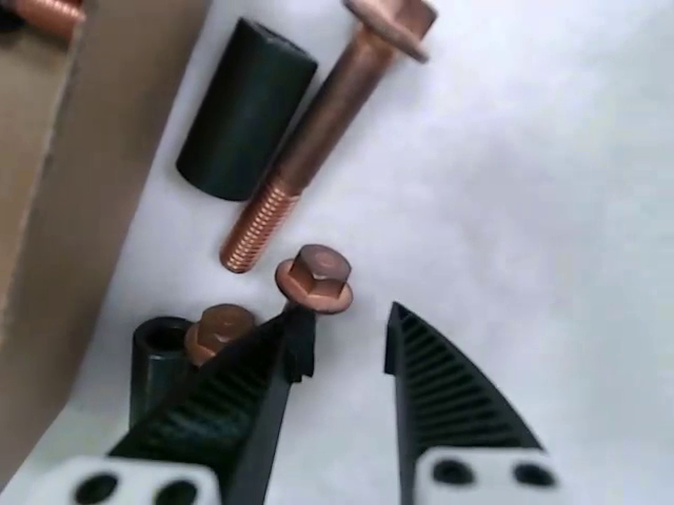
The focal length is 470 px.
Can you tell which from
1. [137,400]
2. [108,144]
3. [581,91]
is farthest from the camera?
[137,400]

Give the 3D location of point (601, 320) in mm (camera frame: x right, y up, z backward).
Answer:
(74, -19, -133)

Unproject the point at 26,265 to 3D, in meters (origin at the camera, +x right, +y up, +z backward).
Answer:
(-0.049, -0.002, -0.075)

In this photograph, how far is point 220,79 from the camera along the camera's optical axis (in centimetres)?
9.1

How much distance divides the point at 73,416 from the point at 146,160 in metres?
0.09

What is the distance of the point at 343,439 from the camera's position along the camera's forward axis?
0.501ft

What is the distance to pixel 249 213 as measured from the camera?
0.11 meters

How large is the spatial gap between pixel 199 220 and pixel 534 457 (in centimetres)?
8.9

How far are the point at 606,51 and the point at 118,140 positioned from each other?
0.10 metres

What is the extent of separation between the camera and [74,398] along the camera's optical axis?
0.474ft

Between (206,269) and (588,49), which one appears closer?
(588,49)

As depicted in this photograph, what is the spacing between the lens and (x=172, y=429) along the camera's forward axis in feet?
0.29

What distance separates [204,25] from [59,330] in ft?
0.24

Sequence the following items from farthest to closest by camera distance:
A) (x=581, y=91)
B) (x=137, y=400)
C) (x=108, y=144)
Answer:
(x=137, y=400) > (x=581, y=91) > (x=108, y=144)

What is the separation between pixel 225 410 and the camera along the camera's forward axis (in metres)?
0.09

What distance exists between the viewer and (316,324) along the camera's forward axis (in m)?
0.13

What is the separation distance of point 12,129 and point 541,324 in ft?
0.47

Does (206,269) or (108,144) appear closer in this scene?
(108,144)

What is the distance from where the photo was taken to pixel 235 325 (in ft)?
0.41

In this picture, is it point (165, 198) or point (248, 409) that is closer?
point (248, 409)

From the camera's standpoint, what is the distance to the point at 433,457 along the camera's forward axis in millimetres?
77

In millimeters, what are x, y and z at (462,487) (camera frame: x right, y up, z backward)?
(19, -36, -72)

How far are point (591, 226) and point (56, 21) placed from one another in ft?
0.43
